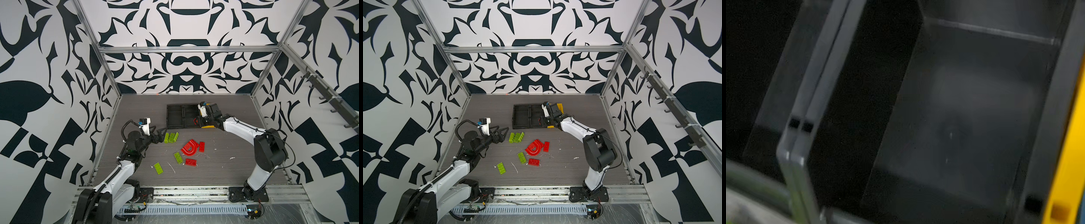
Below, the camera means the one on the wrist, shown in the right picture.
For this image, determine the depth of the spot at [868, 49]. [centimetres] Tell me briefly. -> The spot at [868, 49] sits 17.5 centimetres from the camera.
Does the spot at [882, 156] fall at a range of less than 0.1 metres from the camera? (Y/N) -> N
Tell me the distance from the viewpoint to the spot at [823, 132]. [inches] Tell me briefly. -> In camera coordinates, the spot at [823, 132] has a depth of 6.0 inches.
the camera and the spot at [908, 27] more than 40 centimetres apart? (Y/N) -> N
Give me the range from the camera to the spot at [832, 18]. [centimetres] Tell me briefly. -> In this image, the depth of the spot at [832, 18] is roughly 16.6 centimetres.
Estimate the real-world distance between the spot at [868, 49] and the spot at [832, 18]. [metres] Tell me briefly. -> The spot at [832, 18] lies at a distance from the spot at [868, 49] of about 0.024 metres.
